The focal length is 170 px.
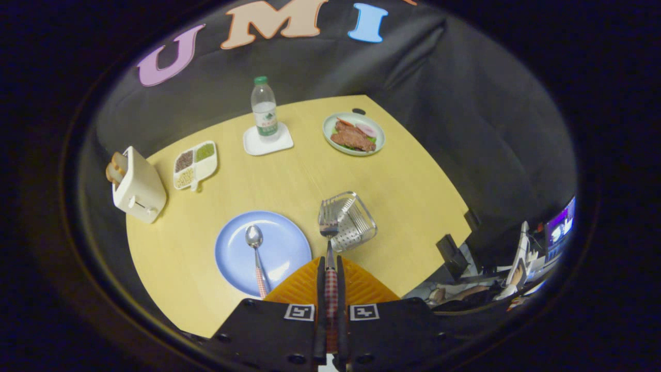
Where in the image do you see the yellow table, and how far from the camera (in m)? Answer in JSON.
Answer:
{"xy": [413, 206], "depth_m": 0.429}

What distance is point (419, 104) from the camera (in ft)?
2.256

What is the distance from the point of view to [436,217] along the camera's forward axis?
0.418 metres

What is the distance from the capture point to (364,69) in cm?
57.1

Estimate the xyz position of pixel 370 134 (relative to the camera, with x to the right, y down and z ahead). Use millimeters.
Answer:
(122, -227, 528)

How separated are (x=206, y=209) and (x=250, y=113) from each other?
0.434 m

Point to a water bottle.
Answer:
[265, 108]

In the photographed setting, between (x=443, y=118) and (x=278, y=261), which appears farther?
(x=443, y=118)

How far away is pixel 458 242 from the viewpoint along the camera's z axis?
381 millimetres

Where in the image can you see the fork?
(329, 227)

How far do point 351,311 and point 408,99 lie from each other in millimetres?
1046

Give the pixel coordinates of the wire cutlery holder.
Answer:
(353, 223)

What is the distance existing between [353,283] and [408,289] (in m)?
0.330

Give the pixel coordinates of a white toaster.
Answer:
(138, 186)

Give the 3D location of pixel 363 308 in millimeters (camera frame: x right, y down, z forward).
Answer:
(14, 64, 63)

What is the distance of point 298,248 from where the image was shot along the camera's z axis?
32.6cm

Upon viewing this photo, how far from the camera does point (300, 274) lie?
0.107 meters

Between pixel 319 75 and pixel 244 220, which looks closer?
pixel 244 220

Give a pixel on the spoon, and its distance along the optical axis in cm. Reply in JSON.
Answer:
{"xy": [255, 253], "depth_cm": 30.5}

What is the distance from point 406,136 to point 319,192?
0.447m

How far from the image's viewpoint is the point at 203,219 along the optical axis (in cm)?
32.2

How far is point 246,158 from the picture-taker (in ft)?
1.401

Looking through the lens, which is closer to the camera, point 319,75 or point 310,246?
point 310,246
